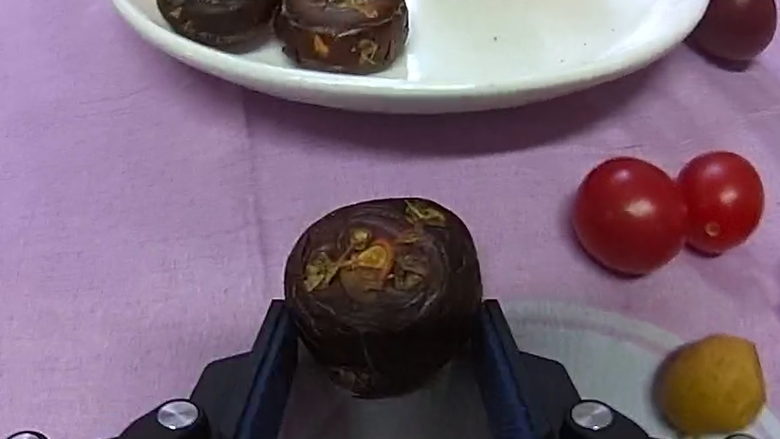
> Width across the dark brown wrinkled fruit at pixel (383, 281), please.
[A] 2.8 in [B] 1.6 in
[B] 1.6 in
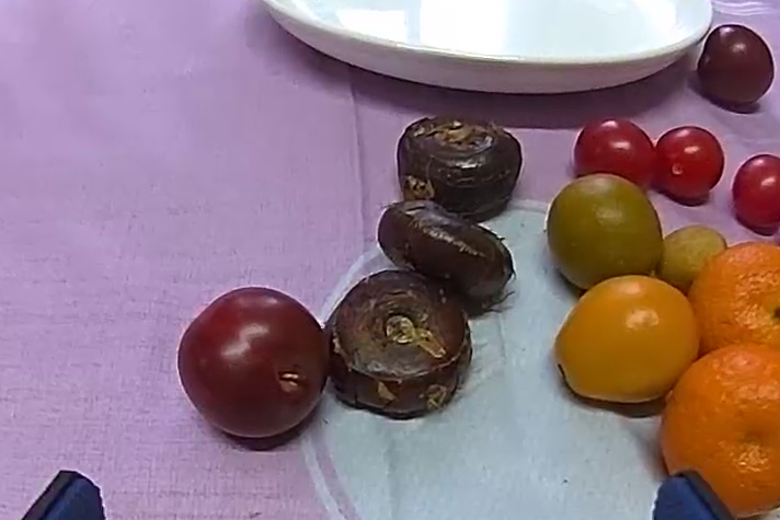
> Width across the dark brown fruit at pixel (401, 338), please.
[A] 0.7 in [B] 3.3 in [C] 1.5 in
[C] 1.5 in
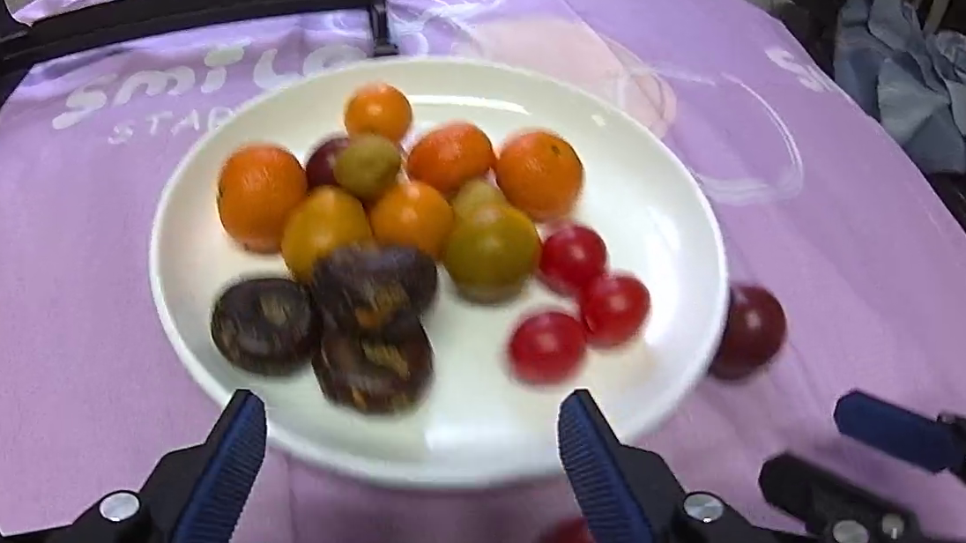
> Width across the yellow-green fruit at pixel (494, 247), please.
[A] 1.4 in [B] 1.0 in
[A] 1.4 in
